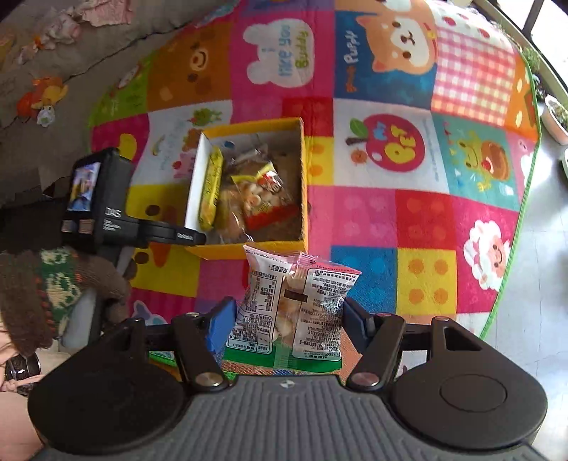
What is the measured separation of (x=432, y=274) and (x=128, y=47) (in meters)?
1.452

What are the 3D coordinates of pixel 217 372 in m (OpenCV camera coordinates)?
(-0.017, 0.033, 0.060)

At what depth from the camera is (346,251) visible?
0.382m

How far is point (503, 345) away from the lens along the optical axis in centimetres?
30.4

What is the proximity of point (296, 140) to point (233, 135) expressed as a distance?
101 mm

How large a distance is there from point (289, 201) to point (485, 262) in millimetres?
327

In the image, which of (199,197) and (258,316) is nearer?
(258,316)

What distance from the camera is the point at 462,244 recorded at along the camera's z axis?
357 mm

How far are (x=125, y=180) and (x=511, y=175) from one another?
62.9cm

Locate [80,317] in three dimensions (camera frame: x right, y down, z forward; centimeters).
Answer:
(-19.6, 7.3, 19.3)

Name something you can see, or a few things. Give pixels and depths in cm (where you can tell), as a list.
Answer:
- clear-and-white printed plastic snack packet (295,305)
- knitted sleeve (46,284)
- yellow cardboard box (230,250): 35.9 cm
- patchwork play mat (419,220): 37.8 cm

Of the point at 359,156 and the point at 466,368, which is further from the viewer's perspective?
the point at 359,156

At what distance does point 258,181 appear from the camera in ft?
1.173

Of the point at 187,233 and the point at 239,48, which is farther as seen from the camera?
the point at 239,48

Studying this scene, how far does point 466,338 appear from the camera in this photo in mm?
70

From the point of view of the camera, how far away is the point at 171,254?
41.3 cm

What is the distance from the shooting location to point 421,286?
0.349m

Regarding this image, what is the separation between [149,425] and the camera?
1.52 inches
